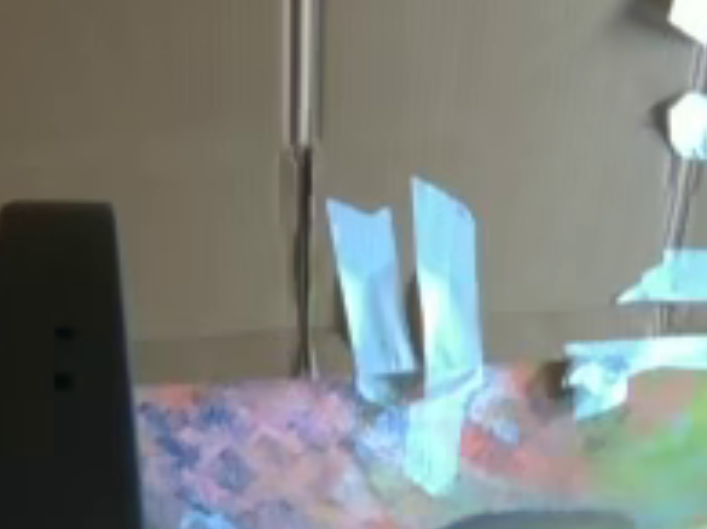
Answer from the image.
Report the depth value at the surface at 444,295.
Around 42.0 inches.

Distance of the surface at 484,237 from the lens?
Maybe 41.3 inches.

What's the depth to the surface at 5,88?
About 35.3 inches from the camera.

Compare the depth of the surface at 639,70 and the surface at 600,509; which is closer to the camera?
Looks like the surface at 639,70.

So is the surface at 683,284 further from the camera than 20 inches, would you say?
Yes

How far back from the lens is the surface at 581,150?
Its depth is about 40.4 inches.

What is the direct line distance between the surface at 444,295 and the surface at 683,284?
roughly 8.1 inches

